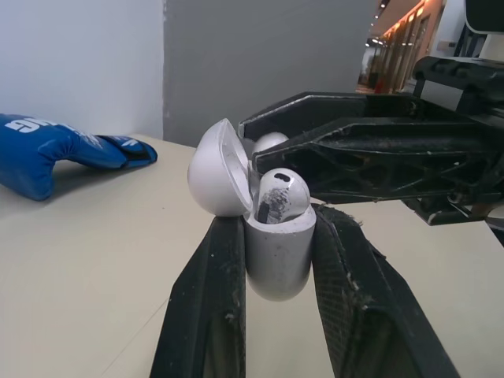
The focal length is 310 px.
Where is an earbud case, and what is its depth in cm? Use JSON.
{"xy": [221, 179], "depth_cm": 7.7}
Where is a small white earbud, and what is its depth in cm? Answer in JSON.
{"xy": [284, 192], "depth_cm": 8.0}
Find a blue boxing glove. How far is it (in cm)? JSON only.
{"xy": [21, 130], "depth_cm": 38.0}
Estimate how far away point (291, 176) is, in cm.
8.2
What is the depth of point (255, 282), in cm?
8.6
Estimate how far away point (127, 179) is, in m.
0.532
